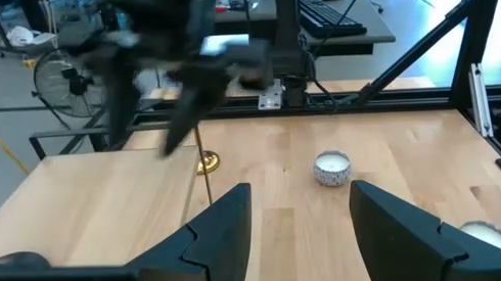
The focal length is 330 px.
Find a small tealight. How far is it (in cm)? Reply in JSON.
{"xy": [331, 161], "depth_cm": 55.2}
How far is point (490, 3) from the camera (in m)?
0.61
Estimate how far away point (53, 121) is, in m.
2.67
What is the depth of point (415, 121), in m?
0.70
